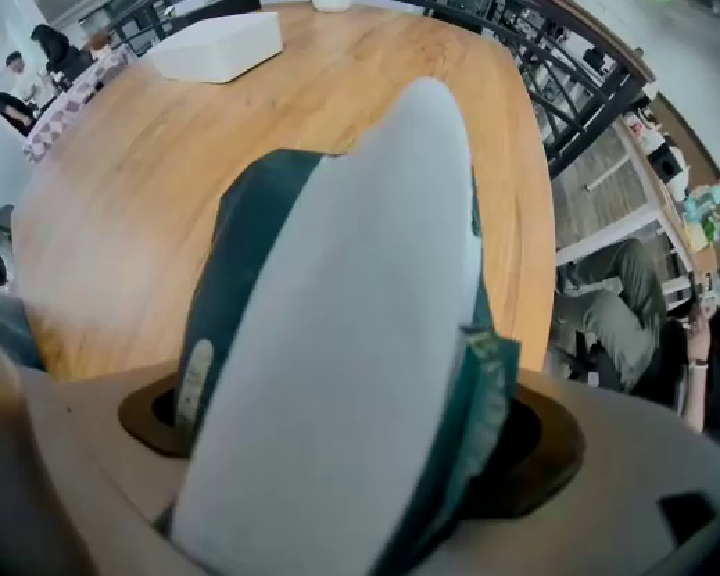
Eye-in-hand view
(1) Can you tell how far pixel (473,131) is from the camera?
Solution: roughly 7 inches
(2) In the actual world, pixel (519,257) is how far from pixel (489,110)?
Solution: roughly 8 inches
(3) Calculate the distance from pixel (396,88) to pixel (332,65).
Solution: roughly 4 inches
